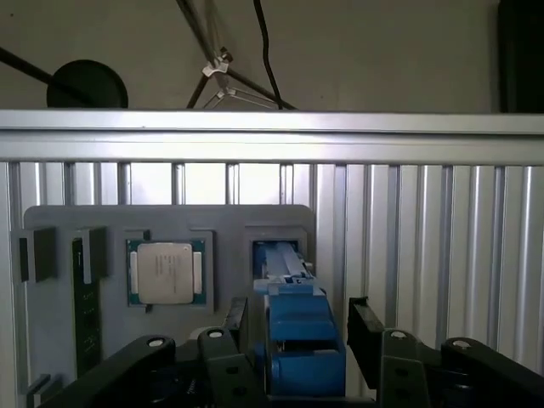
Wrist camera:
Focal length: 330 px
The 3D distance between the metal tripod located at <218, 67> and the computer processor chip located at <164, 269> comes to 58.3 cm.
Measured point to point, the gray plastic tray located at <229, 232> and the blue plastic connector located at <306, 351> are 14.4 cm apart.
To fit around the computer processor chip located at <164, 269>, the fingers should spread 3.8 cm.
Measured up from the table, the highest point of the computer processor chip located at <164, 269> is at 2.2 cm.
